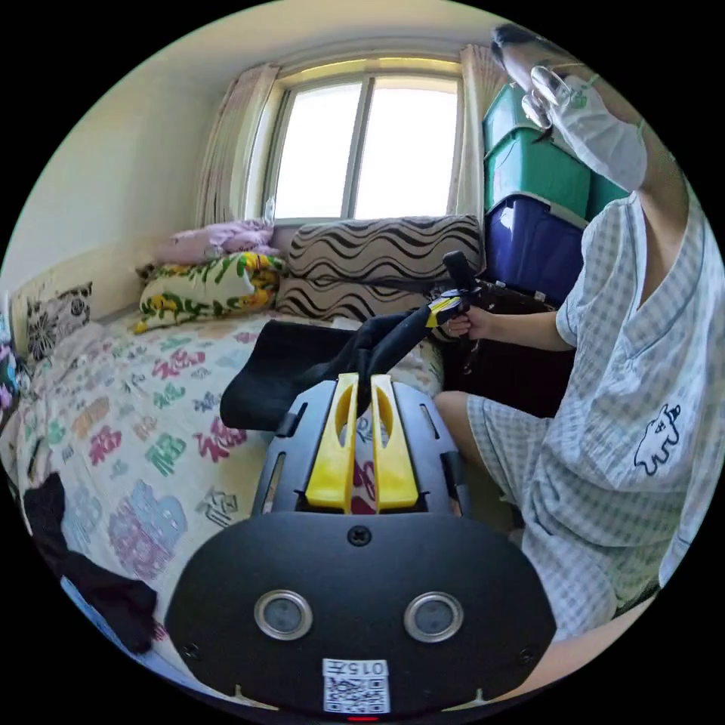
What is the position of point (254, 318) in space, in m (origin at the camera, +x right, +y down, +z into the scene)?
(-0.612, -0.287, 1.065)

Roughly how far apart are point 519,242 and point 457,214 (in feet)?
1.815

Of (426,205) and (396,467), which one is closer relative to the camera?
(396,467)

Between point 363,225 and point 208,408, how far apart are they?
3.526ft

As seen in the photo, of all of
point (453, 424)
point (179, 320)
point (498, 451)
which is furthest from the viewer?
point (179, 320)

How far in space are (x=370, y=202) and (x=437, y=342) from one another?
1.148m

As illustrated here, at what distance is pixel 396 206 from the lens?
1.232 meters

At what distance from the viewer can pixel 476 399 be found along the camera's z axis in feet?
1.616

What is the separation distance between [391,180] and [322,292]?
40.44 inches

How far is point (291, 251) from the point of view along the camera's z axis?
1.096 m

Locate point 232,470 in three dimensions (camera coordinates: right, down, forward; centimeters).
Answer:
(-24.9, 18.9, 32.8)

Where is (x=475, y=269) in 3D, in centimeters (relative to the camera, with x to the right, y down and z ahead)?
(52.6, -47.6, 85.6)

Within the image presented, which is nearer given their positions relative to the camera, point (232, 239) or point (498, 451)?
point (498, 451)

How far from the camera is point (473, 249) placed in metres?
0.816

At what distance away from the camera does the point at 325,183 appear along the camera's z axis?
4.064ft

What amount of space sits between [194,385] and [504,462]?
822 mm

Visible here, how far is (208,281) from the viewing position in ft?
2.890

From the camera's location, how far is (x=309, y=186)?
1.270 m

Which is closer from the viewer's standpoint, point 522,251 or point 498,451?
point 498,451

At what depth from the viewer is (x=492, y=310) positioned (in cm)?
62.7

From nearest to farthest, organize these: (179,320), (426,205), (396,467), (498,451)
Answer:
1. (396,467)
2. (498,451)
3. (179,320)
4. (426,205)

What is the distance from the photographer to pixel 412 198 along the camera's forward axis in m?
1.175

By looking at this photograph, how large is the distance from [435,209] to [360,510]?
5.505 ft
